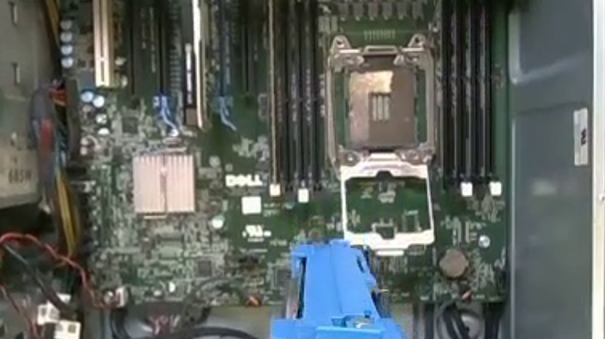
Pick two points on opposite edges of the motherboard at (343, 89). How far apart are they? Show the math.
Actual size ≈ 31.5 cm
Opposite edges: (67, 95), (505, 86)
Apparent size = sqrt((505 - 67)^2 + (95 - 86)^2) = 438 px
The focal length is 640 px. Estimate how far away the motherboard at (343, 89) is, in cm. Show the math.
Distance from the camera = focal length * actual size / apparent size = 640 * 31.5 / 438 = 46.0 cm
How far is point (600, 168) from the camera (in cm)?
32.3
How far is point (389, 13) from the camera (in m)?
0.449
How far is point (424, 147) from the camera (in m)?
0.459
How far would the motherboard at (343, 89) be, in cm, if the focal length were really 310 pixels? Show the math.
Distance from the camera = focal length * actual size / apparent size = 310 * 31.5 / 438 = 22.3 cm
